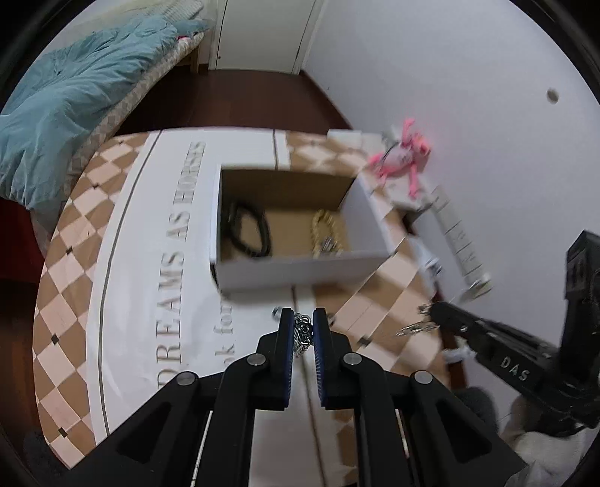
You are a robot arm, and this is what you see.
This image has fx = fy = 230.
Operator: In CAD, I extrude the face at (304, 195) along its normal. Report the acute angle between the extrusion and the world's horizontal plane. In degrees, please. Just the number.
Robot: 4
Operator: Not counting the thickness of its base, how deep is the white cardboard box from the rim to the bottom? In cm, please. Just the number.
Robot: 6.9
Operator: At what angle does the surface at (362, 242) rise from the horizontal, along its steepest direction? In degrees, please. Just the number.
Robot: 87
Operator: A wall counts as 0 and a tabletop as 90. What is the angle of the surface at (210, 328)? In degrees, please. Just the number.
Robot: 90
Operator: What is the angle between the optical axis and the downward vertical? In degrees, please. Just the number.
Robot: 35
